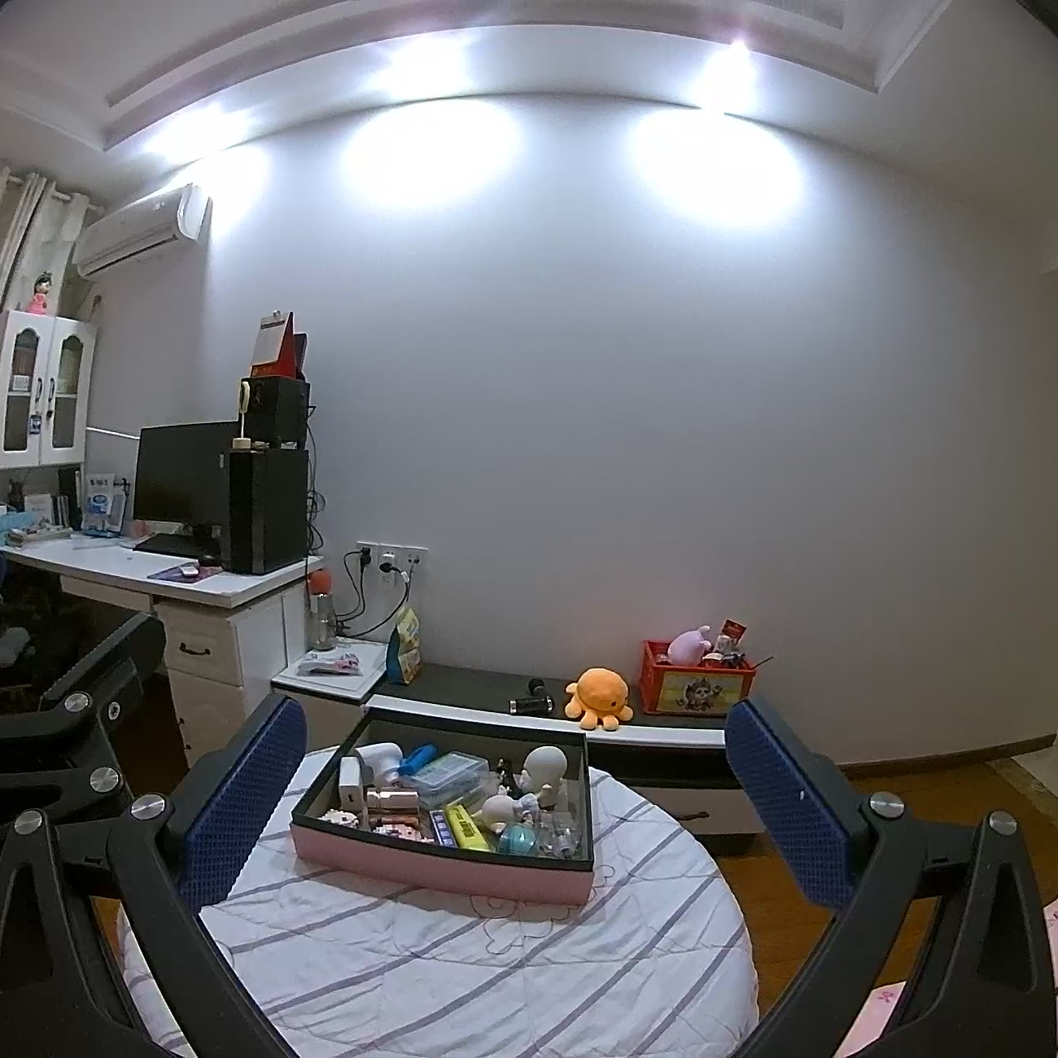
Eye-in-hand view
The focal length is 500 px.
Operator: Any idea how wide the orange plush seen at (601, 692) is?
Robot: 0.15 metres
Operator: For this image, determine the depth of the striped white cloth seen at (352, 964).
Robot: 0.28 metres
